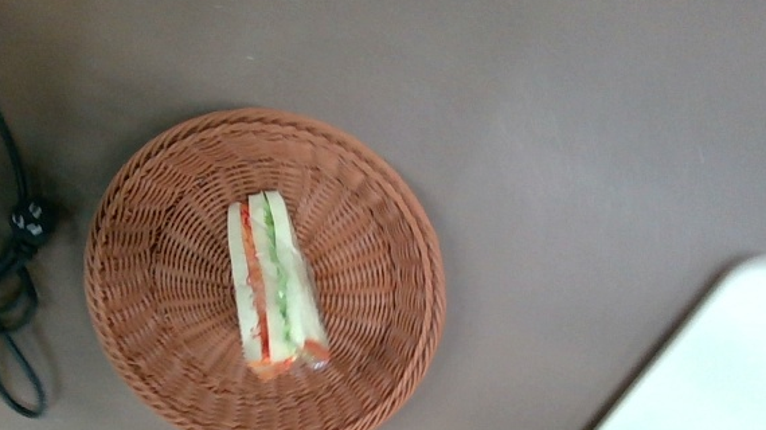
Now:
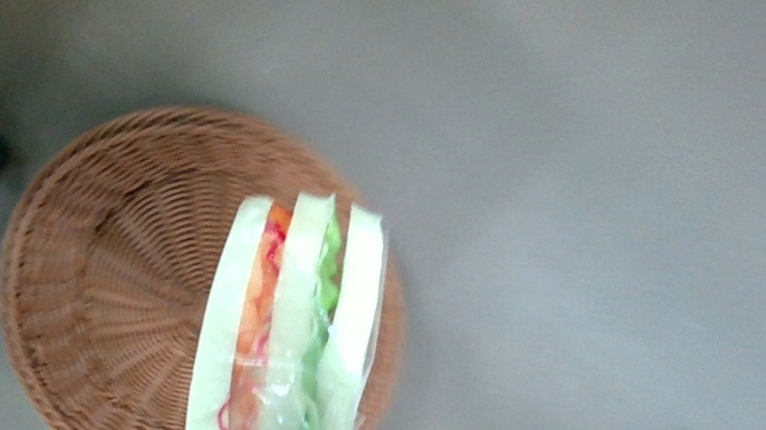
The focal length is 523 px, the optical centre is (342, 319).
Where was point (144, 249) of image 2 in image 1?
[196, 252]
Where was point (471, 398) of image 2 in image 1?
[517, 288]
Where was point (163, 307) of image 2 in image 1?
[229, 296]
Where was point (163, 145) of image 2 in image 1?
[184, 158]
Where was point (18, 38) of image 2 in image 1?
[32, 109]
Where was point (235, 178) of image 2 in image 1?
[255, 163]
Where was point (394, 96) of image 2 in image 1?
[366, 42]
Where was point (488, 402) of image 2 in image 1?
[534, 287]
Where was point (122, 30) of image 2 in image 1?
[115, 69]
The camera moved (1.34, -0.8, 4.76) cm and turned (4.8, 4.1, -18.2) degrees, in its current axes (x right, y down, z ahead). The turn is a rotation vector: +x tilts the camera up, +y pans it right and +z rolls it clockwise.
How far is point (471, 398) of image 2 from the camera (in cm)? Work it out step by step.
Match in image 1: (517, 288)
Lens distortion: small
Without the rotation = (517, 288) rotated by (-4.8, -4.1, 18.2) degrees = (471, 381)
Disparity in y = 381 − 398 = -17 px
Pixels from centre = 381 − 319 = 62 px
Depth = (focal length × move down − pixels from centre × move ahead) / disparity = (523 × (-0.8) − 62 × 4.76) / (-17) = (-418.4 − 295.12) / (-17) = -713.52 / (-17) = 42.0 cm
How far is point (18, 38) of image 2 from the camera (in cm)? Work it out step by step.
Match in image 1: (32, 109)
Lens distortion: small
Without the rotation = (32, 109) rotated by (-4.8, -4.1, 18.2) degrees = (69, 59)
Disparity in x = 69 − 18 = 51 px
Pixels from centre = 69 − 342 = -273 px
Depth = (focal length × move right − pixels from centre × move ahead) / disparity = (523 × 1.34 − (-273) × 4.76) / 51 = (700.82 − (-1299.48)) / 51 = 2000.3 / 51 = 39.2 cm
